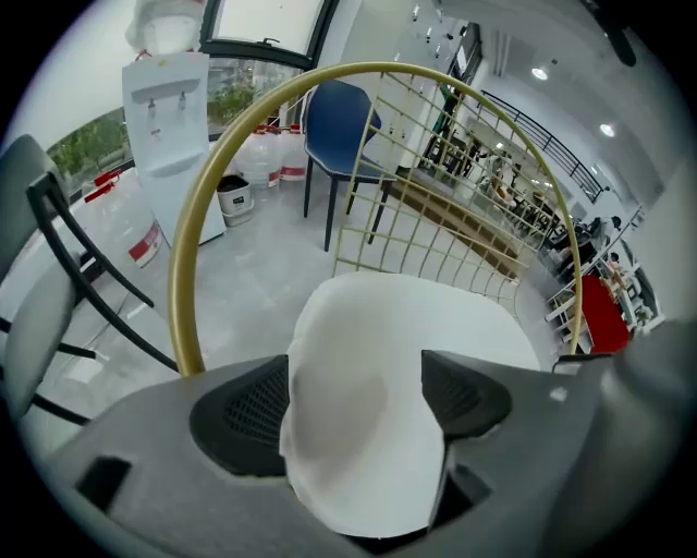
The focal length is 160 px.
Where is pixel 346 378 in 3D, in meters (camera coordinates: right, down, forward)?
(-0.005, 0.083, 0.124)

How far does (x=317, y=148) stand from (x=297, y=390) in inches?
38.91

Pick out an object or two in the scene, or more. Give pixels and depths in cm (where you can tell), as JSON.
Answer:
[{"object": "blue chair", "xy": [339, 125], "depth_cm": 67.3}, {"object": "water dispenser", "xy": [169, 121]}]

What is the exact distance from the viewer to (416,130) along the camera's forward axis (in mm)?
1338

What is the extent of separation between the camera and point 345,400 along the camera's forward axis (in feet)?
0.37

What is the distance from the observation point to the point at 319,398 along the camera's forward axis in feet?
0.36

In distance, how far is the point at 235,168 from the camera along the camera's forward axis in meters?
0.74

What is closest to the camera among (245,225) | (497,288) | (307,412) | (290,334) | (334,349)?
(307,412)

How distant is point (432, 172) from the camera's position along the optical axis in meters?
2.18

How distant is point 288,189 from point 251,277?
2.370 ft

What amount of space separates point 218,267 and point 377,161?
4.792 ft

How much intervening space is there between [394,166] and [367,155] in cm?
63.0

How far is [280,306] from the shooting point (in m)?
0.61

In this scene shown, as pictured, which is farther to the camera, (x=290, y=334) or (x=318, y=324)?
(x=290, y=334)

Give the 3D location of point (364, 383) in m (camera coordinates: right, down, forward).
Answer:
(0.010, 0.089, 0.127)

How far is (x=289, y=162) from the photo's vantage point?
2.898 ft

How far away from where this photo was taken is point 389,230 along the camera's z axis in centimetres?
118.1

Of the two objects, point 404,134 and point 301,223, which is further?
point 404,134
